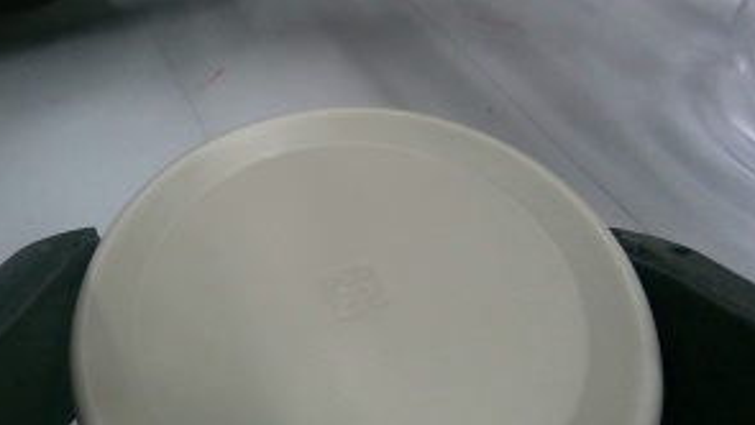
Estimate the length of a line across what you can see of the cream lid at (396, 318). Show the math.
Actual size ≈ 7.7 cm
Endpoints: (75, 318), (651, 318)
Apparent size = 651 - 75 = 576 px
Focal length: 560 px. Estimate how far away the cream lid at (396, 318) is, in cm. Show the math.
Distance = focal length * actual size / apparent size = 560 * 7.7 / 576 = 7.5 cm
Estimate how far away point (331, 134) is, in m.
0.09
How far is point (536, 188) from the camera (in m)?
0.09
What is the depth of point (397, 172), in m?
0.09
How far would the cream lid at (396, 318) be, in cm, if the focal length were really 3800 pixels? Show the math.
Distance = focal length * actual size / apparent size = 3800 * 7.7 / 576 = 50.8 cm
